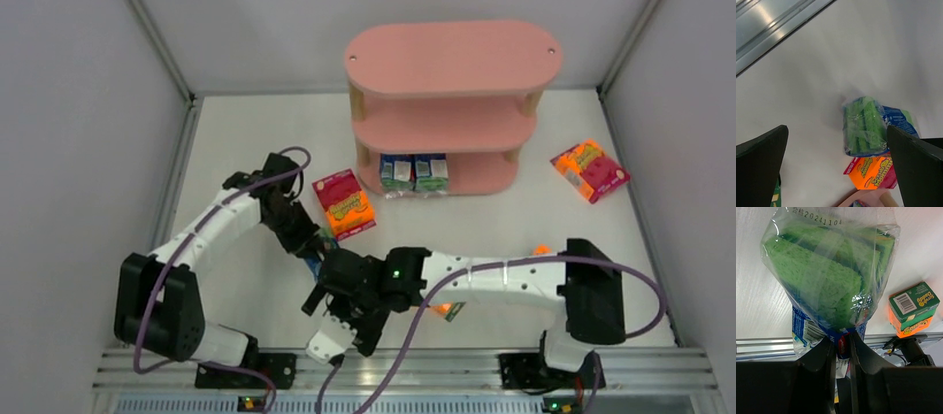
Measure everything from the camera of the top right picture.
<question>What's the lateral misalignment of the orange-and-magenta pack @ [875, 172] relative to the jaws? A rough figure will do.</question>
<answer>right 8 centimeters</answer>
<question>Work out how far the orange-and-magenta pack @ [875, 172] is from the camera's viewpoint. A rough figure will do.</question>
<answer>35 centimeters</answer>
